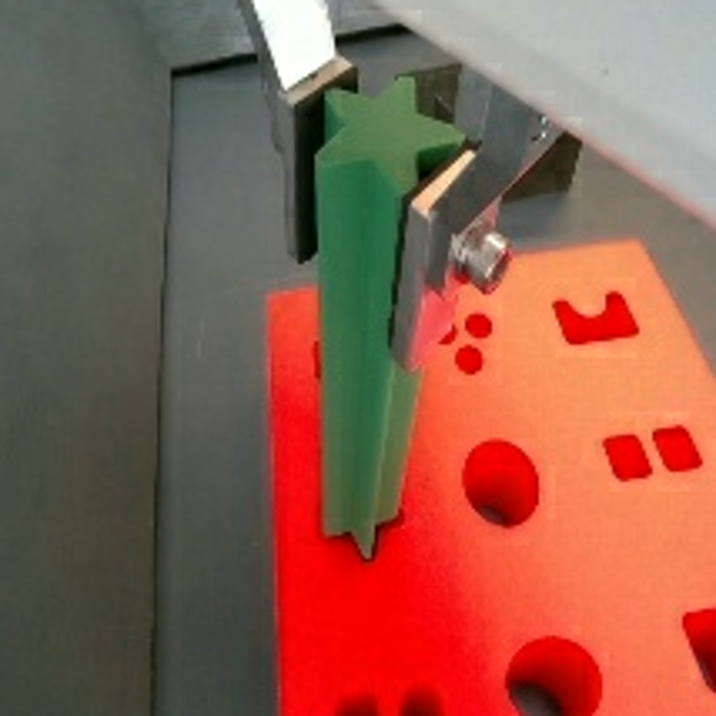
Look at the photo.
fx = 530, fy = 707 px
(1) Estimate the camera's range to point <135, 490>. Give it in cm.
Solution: Roughly 28.9 cm.
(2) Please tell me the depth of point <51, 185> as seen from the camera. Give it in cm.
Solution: Roughly 33.6 cm.
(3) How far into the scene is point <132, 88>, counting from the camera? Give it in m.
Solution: Roughly 0.458 m.
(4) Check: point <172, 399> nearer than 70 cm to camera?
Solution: Yes.
